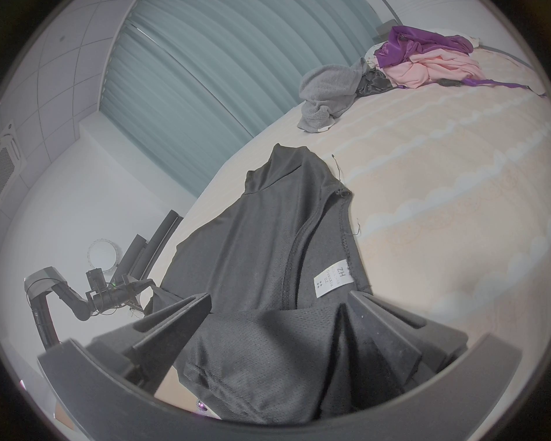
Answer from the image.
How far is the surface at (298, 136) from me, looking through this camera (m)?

0.389 m

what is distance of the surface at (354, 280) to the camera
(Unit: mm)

95 mm

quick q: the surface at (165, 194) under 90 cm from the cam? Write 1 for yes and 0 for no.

0

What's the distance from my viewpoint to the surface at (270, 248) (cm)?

17.1 cm

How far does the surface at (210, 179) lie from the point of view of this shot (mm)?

2165 mm

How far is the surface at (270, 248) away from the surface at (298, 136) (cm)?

35.3 cm

